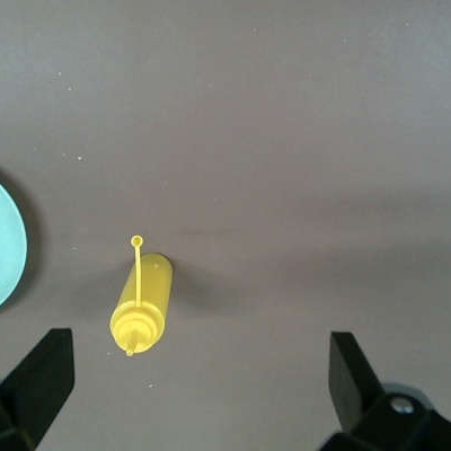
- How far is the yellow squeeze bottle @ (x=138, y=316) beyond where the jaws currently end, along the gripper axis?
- about 203 mm
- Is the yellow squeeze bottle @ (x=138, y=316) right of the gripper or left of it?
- left
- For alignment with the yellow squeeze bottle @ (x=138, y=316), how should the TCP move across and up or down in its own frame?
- left by 71 mm, down by 79 mm
